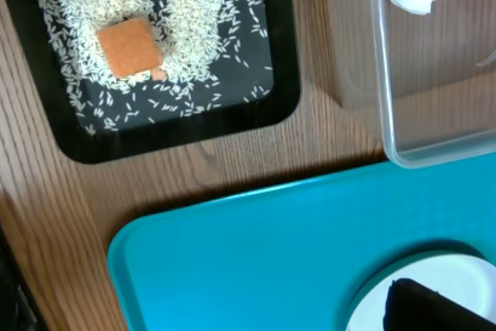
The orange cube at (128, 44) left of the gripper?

yes

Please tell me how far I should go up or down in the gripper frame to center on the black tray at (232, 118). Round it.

down by 5 centimeters

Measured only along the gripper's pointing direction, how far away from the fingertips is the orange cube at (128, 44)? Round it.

roughly 22 centimeters

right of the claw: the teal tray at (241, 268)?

yes

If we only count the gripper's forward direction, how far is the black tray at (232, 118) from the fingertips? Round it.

roughly 24 centimeters

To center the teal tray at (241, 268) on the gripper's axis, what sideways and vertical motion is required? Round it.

right by 4 centimeters and down by 20 centimeters

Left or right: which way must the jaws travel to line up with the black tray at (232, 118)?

right

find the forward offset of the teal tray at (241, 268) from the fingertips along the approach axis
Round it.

roughly 23 centimeters

